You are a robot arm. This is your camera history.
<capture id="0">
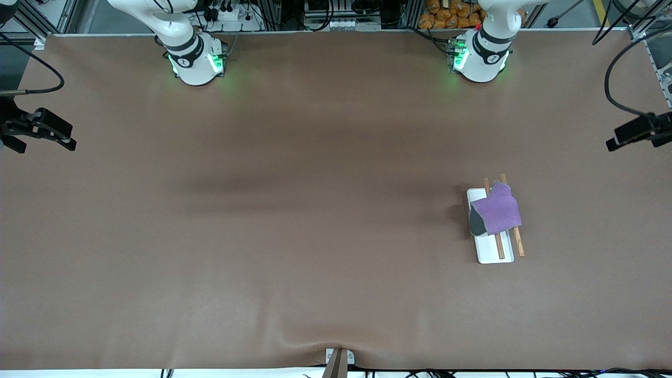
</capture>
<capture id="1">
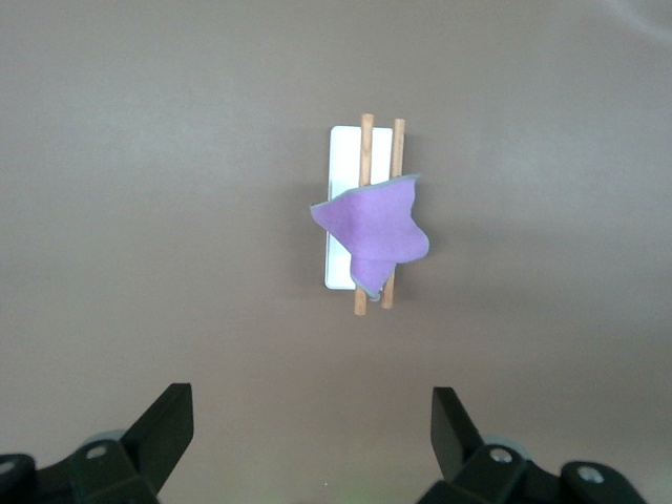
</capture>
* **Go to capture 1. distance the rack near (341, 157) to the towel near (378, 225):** 15.9 centimetres
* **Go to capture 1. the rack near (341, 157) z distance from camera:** 59.6 centimetres
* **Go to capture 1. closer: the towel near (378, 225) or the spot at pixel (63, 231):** the towel near (378, 225)
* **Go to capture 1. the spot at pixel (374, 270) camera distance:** 49.8 centimetres
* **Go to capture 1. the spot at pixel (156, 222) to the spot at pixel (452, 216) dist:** 44.6 centimetres
